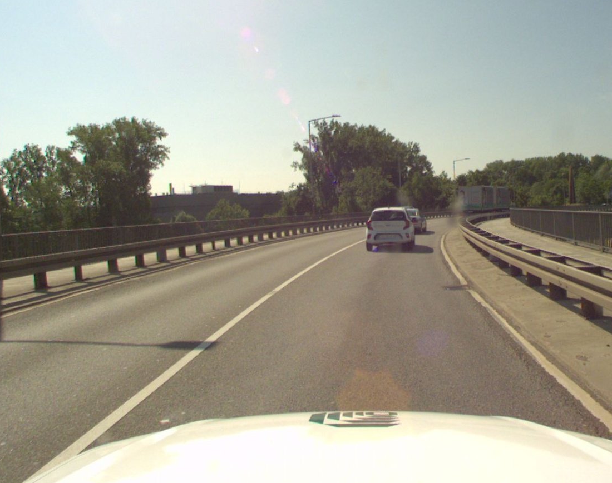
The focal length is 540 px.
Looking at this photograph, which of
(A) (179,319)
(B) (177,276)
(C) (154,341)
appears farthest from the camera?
(B) (177,276)

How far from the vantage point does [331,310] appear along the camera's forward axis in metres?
8.15

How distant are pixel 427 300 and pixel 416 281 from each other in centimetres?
221

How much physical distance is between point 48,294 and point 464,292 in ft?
24.4

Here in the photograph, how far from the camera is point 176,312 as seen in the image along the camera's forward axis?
8.28m

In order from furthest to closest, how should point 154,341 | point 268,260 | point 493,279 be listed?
point 268,260 > point 493,279 > point 154,341

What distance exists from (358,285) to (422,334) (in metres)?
4.26

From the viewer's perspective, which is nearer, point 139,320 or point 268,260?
point 139,320

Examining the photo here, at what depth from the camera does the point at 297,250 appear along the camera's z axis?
19695 mm

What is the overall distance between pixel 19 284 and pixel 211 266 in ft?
15.4

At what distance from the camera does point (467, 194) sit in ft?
186

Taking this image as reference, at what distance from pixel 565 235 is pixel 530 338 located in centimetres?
1188

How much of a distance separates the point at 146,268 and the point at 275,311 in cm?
719

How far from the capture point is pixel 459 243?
1923 centimetres

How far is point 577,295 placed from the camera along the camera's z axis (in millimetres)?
6972

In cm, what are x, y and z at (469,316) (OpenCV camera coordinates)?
(228, 102, 736)

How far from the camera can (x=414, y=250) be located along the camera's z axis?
18.1 metres

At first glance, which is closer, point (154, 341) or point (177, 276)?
point (154, 341)

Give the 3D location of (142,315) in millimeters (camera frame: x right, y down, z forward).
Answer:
(-2346, 1061, 8172)

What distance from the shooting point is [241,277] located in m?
12.3

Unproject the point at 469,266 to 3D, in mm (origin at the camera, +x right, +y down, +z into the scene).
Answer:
(3862, 579, 12382)

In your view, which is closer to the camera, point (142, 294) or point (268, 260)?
point (142, 294)

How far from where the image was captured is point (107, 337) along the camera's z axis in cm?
683
